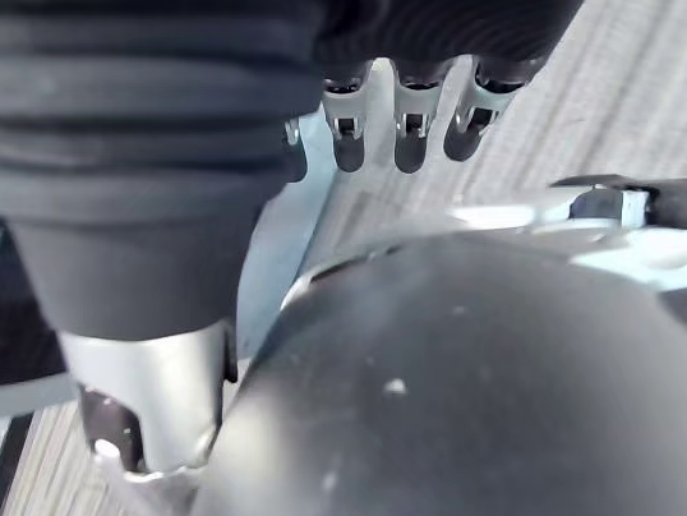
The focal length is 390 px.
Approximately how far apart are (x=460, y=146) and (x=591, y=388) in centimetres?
14.4

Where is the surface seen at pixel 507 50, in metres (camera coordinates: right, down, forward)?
(0.032, -0.041, 0.076)

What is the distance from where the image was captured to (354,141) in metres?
0.15

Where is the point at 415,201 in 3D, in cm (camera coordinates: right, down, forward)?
(11.8, -9.4, 63.2)

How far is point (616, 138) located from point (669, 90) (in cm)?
9.0

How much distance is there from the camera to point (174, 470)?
6.9cm

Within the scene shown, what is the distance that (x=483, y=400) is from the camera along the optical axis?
6.3 cm

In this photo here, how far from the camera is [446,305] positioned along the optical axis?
0.08 m

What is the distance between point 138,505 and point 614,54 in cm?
71.1

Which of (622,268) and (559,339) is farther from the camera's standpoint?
(622,268)

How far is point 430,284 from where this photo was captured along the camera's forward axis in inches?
3.37

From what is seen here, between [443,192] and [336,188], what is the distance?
18.8cm

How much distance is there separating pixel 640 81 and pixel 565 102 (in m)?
0.10

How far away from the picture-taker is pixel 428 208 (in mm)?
625

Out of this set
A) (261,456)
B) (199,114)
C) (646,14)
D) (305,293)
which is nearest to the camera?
(199,114)

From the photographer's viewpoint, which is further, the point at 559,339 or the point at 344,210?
the point at 344,210

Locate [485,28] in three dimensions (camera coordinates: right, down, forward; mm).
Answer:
(24, -39, 66)

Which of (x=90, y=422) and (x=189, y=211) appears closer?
(x=189, y=211)

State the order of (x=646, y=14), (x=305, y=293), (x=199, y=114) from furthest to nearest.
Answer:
(x=646, y=14), (x=305, y=293), (x=199, y=114)

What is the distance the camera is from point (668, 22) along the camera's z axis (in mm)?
517

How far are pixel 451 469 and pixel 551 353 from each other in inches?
1.14

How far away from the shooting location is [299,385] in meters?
0.06

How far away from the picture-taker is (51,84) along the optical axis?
0.04 metres
